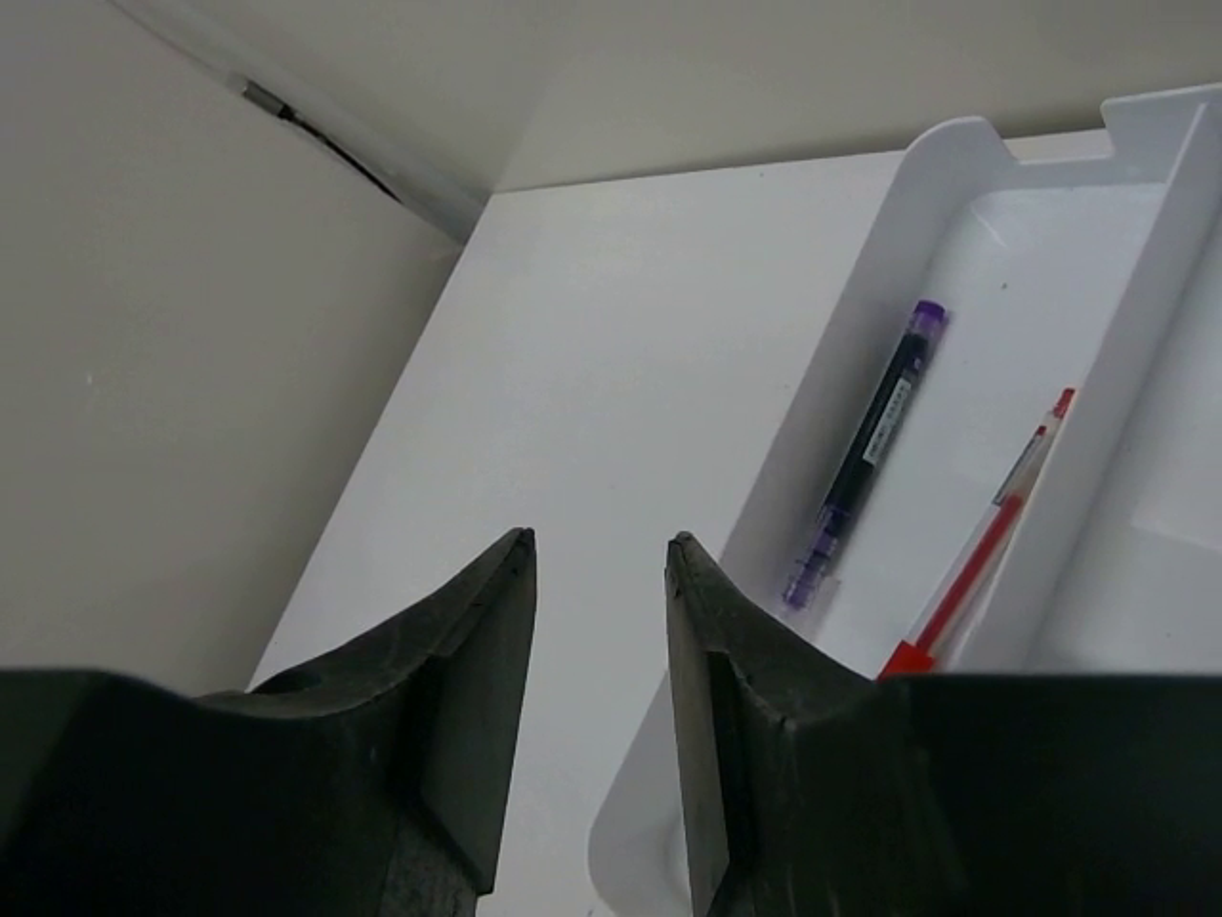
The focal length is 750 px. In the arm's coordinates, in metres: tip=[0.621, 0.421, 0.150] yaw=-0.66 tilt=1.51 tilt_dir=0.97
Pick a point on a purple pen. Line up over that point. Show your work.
Purple pen: pixel (850, 488)
Going straight down, the gripper lands at: (876, 686)
Offset right in the picture ~ 0.008 m (measured parallel to the ground, though from here the point appears left of the landing spot)
Offset up in the picture ~ 0.060 m
Picture right, in the arm's axes = (cos(yaw), sin(yaw)) = (cos(-0.66), sin(-0.66)) = (0.790, -0.613)
Picture up, in the arm's axes = (-sin(yaw), cos(yaw)) = (0.613, 0.790)
Move = offset right * picture right + offset up * picture up = 0.008 * (0.790, -0.613) + 0.060 * (0.613, 0.790) = (0.043, 0.042) m
New position = tip + move = (0.621, 0.421) + (0.043, 0.042) = (0.664, 0.463) m
Distance to move = sqrt(0.043**2 + 0.042**2) = 0.060 m
Lined up to begin with (within 0.02 m)? 0.060 >= 0.02, so no
